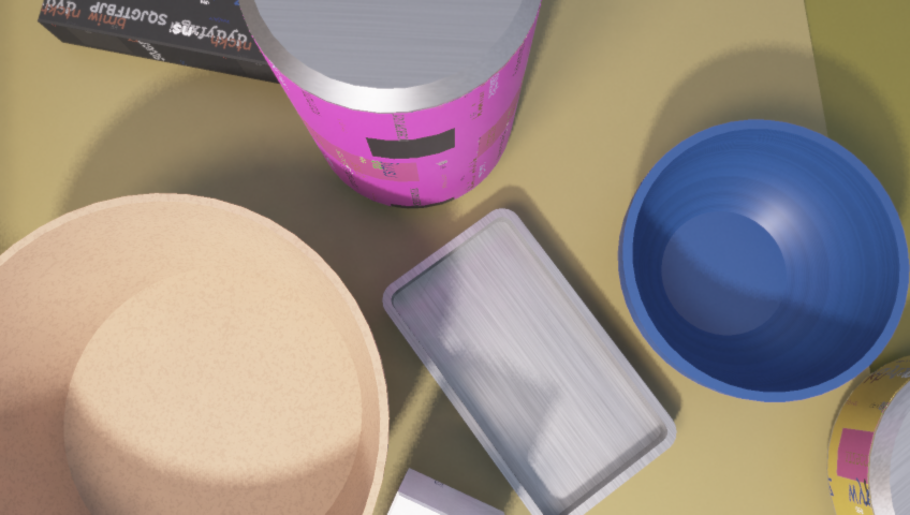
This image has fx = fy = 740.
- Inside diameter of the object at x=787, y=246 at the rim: 8.4 centimetres
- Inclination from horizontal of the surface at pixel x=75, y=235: 84 deg
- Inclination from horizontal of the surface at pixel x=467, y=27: 0 deg
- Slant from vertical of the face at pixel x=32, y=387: 17 deg
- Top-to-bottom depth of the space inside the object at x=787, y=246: 3.7 centimetres
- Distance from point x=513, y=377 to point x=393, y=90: 13.0 centimetres
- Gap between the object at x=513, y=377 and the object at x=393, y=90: 1.2 centimetres
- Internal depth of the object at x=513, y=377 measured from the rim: 0.9 centimetres
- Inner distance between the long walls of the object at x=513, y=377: 5.1 centimetres
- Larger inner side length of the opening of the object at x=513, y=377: 9.5 centimetres
